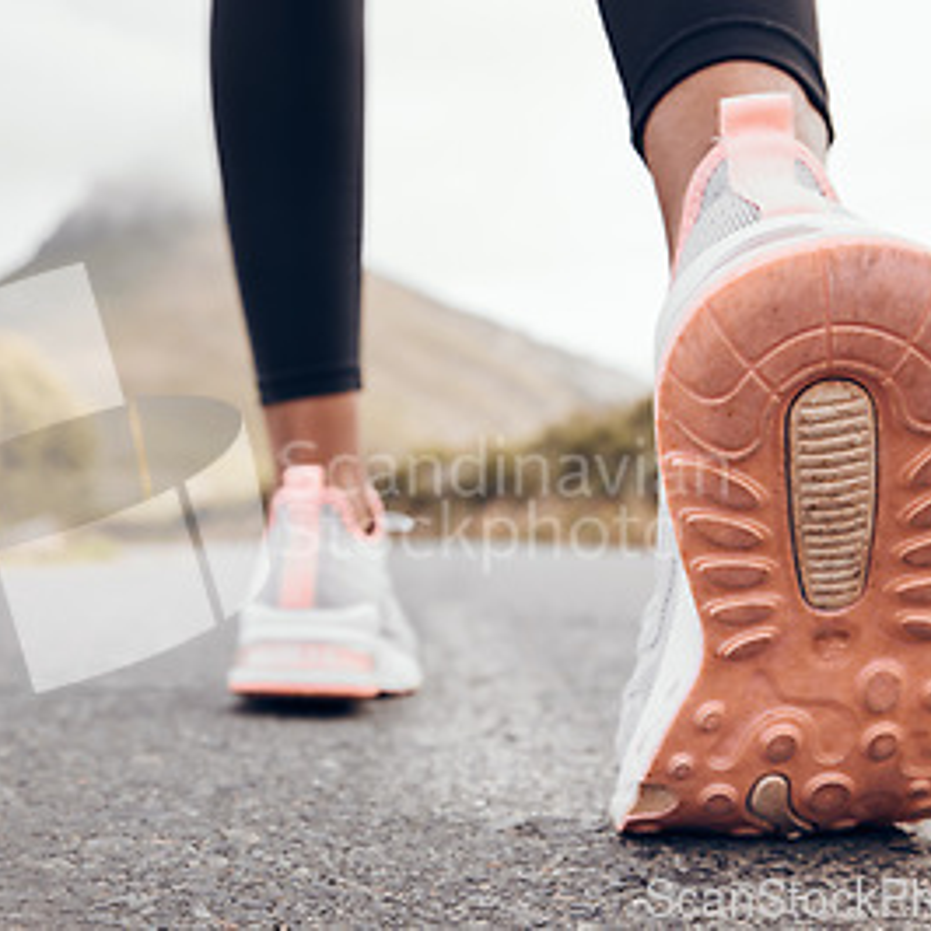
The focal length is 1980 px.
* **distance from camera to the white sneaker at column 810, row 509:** 59.7 centimeters
